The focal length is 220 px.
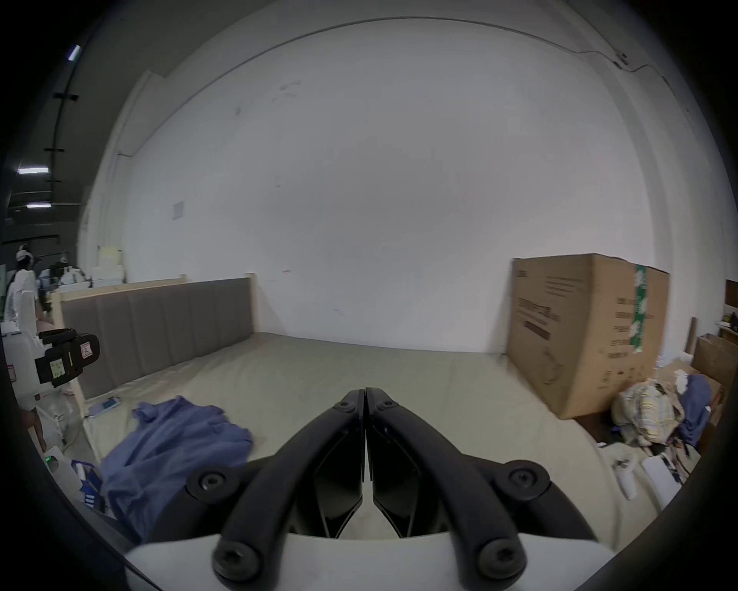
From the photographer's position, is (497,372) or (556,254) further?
(556,254)

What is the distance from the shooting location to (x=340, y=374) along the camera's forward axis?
821 millimetres

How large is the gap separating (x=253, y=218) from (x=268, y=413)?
122.1 cm

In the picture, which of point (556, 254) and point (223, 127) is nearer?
point (556, 254)

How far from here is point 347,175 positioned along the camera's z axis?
1094 mm

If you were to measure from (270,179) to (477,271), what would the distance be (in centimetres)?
136.4

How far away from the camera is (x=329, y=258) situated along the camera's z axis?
1.179m

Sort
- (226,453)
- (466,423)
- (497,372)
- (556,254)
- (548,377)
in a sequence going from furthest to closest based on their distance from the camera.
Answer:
(556,254)
(497,372)
(548,377)
(466,423)
(226,453)

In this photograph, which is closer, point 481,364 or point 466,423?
point 466,423

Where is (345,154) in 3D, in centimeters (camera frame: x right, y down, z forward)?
(-13.3, -80.8, 107.8)

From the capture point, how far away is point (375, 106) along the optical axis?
99.5 cm

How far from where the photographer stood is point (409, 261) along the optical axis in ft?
3.557

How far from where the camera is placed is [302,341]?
3.856ft

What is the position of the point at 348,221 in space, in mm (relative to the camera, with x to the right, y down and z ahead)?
(-113, -403, 1128)

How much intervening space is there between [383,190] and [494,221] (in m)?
0.603

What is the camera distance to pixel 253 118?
3.872 feet

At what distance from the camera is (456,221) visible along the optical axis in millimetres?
1003

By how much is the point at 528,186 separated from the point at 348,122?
3.592 feet

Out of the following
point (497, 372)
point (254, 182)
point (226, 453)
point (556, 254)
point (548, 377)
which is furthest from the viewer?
point (254, 182)

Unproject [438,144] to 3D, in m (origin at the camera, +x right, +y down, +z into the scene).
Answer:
(0.375, -0.814, 0.958)

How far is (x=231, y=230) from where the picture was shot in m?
1.312

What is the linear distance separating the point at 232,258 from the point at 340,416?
1605mm

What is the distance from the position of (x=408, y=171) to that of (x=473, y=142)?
1.375 ft
